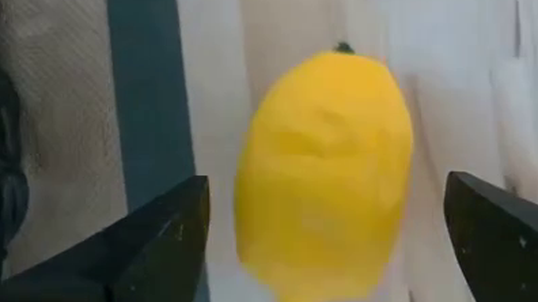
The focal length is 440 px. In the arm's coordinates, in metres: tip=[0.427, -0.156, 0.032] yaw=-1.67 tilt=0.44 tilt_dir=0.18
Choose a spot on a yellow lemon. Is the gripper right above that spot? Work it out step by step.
Yellow lemon: pixel (324, 177)
Where the gripper would land: (327, 194)
Error right in the image ~ 0.000 m
Error up in the image ~ 0.005 m
Image right, in the arm's axes = (cos(yaw), sin(yaw)) = (cos(-1.67), sin(-1.67)) = (-0.099, -0.995)
Image up, in the arm's axes = (-sin(yaw), cos(yaw)) = (0.995, -0.099)
Move = error right * image right + error up * image up = 0.000 * (-0.099, -0.995) + 0.005 * (0.995, -0.099) = (0.005, 0.000) m
Target = tip + move = (0.427, -0.156) + (0.005, 0.000) = (0.432, -0.156) m
Length of the move = sqrt(0.005**2 + 0.000**2) = 0.005 m
Lined up (within 0.02 m)? 0.005 < 0.02, so yes
